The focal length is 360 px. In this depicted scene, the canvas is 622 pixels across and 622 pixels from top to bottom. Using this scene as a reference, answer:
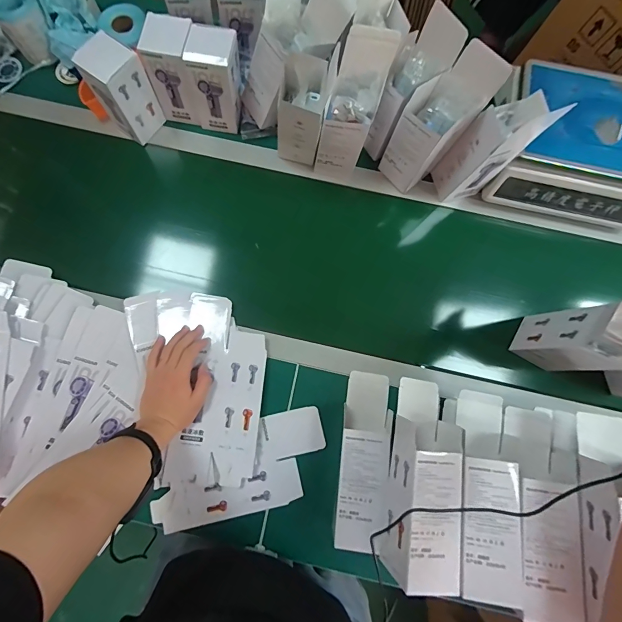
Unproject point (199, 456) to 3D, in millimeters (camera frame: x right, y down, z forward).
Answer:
(-183, 230, 573)

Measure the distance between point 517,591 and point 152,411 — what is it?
0.520m

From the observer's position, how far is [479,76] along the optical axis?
0.496 meters

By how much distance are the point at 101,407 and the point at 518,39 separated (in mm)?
1601

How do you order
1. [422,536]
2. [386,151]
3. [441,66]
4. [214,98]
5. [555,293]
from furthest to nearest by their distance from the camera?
1. [555,293]
2. [386,151]
3. [214,98]
4. [441,66]
5. [422,536]

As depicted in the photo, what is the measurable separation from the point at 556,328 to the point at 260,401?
47.5 centimetres

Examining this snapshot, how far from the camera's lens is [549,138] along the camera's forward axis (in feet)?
1.997

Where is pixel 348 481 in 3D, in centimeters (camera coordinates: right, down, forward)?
(5.0, 24.6, 54.3)

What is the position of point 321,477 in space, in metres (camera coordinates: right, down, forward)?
(0.011, 0.268, 0.603)

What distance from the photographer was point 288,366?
62.6cm

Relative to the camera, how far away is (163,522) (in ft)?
1.862

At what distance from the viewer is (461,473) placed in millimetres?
494

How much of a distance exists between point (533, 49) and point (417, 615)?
1789 mm

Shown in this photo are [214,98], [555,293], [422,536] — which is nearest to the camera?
[422,536]

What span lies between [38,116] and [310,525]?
37.10 inches

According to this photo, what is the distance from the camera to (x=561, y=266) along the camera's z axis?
1078 mm

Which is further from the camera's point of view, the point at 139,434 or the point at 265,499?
the point at 265,499

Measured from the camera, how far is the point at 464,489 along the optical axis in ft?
1.613

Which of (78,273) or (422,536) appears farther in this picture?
(78,273)

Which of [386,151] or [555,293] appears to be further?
[555,293]

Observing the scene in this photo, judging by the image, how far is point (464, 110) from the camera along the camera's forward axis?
52.8cm

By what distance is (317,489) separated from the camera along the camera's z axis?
0.599 metres

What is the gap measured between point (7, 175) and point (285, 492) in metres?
0.859
